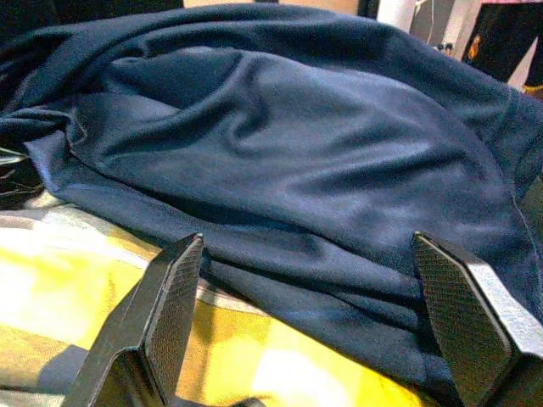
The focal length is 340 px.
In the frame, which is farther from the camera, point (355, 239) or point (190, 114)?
point (190, 114)

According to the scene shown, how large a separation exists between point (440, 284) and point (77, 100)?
0.565 ft

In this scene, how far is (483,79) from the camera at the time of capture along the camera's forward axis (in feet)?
0.594

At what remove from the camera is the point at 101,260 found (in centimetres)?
12.2

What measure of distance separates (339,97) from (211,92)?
0.053 metres

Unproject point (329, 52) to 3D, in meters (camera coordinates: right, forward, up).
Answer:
(0.029, 0.174, 0.074)

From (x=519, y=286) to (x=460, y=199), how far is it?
0.035 meters

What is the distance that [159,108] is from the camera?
0.465 ft

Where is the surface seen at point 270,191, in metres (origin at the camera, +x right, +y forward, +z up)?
(-0.001, 0.120, 0.002)

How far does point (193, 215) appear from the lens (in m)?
0.127

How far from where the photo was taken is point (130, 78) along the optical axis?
0.154m

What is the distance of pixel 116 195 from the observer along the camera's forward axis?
133 mm

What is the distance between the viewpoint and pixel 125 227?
0.128m

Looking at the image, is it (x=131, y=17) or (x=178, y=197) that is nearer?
(x=178, y=197)

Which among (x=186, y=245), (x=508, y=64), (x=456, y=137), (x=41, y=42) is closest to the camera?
(x=186, y=245)

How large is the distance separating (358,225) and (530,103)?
0.141m

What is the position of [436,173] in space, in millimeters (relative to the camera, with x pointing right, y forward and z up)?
(63, 131, 10)

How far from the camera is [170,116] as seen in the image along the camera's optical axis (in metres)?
0.135

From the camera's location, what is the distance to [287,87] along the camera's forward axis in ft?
0.458

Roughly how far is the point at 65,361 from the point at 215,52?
0.126 m

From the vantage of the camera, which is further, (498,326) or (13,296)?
(13,296)

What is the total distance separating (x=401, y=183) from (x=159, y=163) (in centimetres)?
9.3

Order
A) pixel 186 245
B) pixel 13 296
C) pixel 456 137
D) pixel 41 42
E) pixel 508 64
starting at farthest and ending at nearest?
pixel 508 64 > pixel 41 42 > pixel 456 137 > pixel 13 296 > pixel 186 245
